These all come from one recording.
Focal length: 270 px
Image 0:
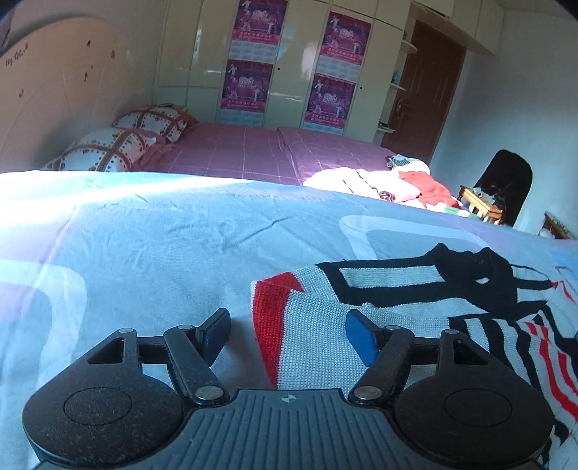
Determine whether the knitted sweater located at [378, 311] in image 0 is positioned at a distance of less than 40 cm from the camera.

yes

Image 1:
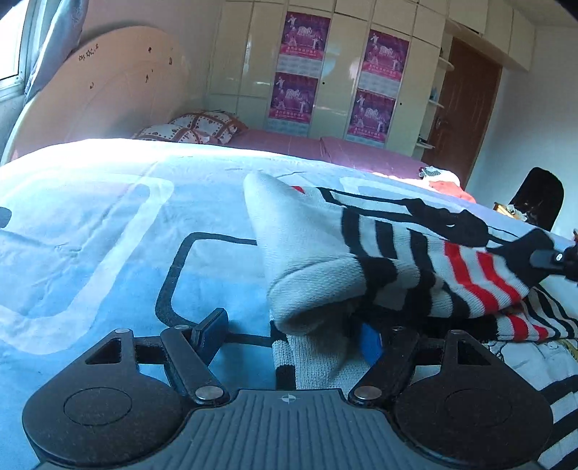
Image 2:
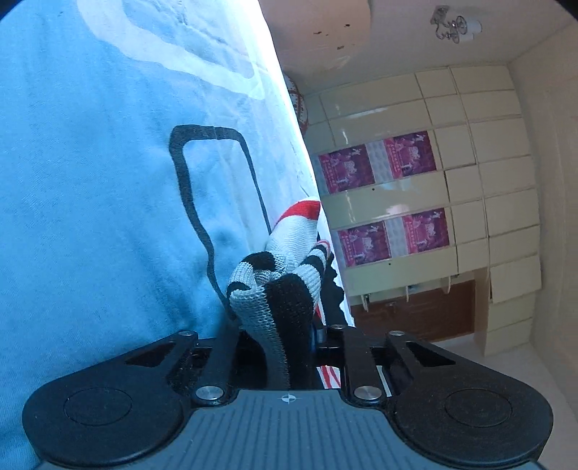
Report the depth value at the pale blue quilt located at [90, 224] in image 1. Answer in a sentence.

As far as I can tell, the pale blue quilt located at [90, 224] in image 1 is 19.4 cm from the camera.

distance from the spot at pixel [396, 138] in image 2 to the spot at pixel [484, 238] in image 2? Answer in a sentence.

The Euclidean distance from the spot at pixel [396, 138] in image 2 to the spot at pixel [484, 238] in image 2 measures 138.1 cm.

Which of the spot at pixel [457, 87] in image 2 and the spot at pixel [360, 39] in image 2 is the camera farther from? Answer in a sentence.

Comparing how far the spot at pixel [457, 87] in image 2 and the spot at pixel [360, 39] in image 2 are from the camera, the farther is the spot at pixel [457, 87] in image 2.

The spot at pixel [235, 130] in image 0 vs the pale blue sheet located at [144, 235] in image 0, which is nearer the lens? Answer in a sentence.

Of the spot at pixel [235, 130] in image 0 and the pale blue sheet located at [144, 235] in image 0, the lower depth value goes to the pale blue sheet located at [144, 235] in image 0.

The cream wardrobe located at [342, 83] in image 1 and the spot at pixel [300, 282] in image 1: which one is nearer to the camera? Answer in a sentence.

Of the cream wardrobe located at [342, 83] in image 1 and the spot at pixel [300, 282] in image 1, the lower depth value goes to the spot at pixel [300, 282] in image 1.

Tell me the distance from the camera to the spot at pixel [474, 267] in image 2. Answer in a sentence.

The distance between the camera and the spot at pixel [474, 267] in image 2 comes out to 240.8 cm.

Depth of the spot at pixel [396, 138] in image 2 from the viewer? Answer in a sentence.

In camera coordinates, the spot at pixel [396, 138] in image 2 has a depth of 223.9 cm.

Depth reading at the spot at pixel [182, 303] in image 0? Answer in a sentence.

In camera coordinates, the spot at pixel [182, 303] in image 0 has a depth of 15.7 cm.

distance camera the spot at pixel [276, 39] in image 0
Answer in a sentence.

The spot at pixel [276, 39] in image 0 is at a depth of 175.9 cm.

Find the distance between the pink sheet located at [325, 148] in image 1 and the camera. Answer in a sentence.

The pink sheet located at [325, 148] in image 1 sits 164.3 cm from the camera.

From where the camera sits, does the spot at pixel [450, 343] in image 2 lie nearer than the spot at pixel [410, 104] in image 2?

no

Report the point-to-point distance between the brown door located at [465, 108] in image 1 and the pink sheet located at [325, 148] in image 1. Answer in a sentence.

Going straight from the brown door located at [465, 108] in image 1 to the pink sheet located at [325, 148] in image 1 covers 247.0 cm.

